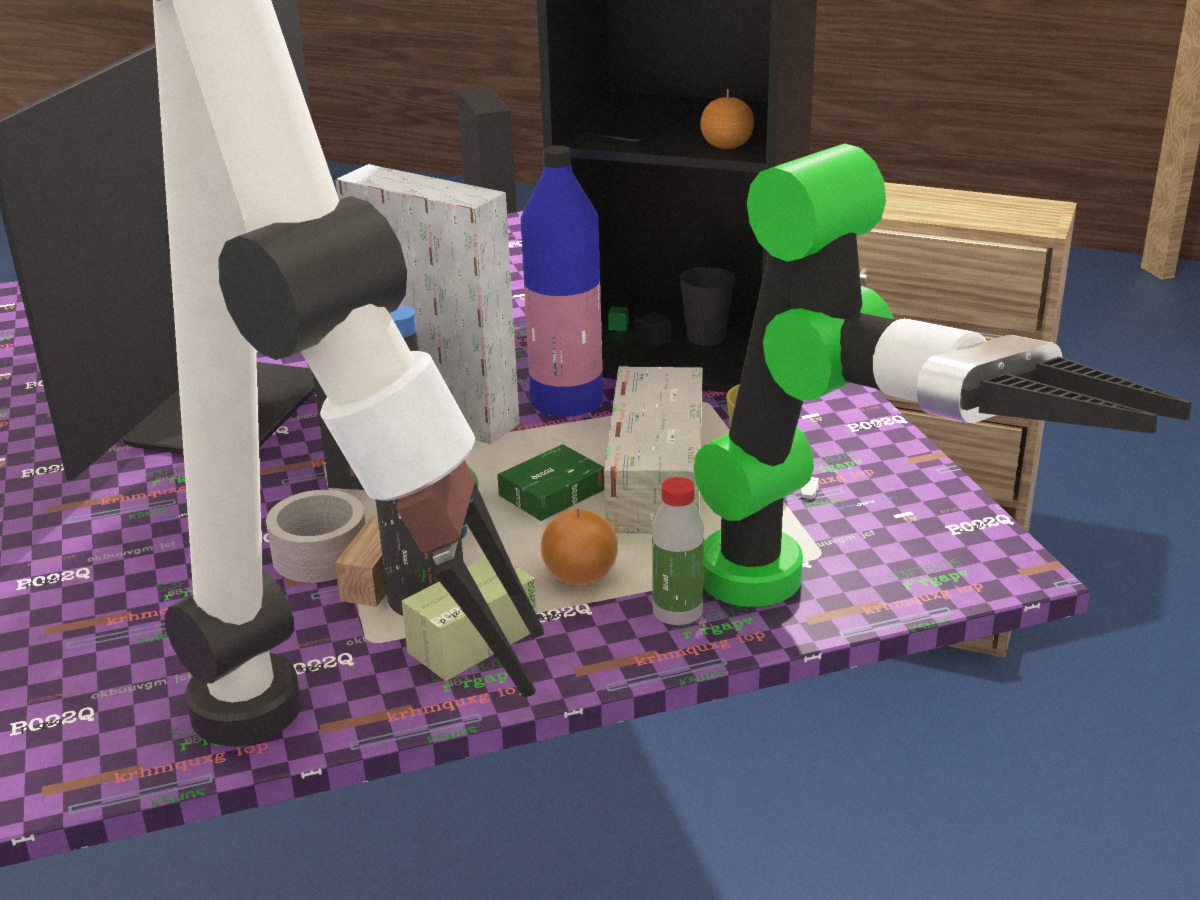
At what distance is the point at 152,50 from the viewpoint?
151.5 centimetres

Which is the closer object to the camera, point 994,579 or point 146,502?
point 994,579

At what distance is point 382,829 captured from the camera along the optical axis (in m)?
2.433

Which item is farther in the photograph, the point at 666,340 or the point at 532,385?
the point at 666,340

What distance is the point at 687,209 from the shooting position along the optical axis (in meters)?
1.903

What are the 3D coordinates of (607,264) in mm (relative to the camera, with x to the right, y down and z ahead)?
(10, -248, 1950)

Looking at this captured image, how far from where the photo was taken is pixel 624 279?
6.500 ft

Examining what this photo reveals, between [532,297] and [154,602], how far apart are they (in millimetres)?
538

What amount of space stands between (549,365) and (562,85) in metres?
0.323

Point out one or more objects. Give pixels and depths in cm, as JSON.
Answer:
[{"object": "box", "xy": [551, 482], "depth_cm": 153.8}]

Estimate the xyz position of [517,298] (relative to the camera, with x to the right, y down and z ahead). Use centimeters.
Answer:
(-11.4, -21.0, 201.9)

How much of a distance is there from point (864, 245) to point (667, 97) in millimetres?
748

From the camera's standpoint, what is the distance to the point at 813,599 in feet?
4.578

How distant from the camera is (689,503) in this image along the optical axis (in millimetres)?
1313

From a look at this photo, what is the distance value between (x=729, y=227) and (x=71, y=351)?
33.43 inches

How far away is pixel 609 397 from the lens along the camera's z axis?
5.775ft

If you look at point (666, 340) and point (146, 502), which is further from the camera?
point (666, 340)

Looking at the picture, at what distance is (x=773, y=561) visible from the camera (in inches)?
54.66
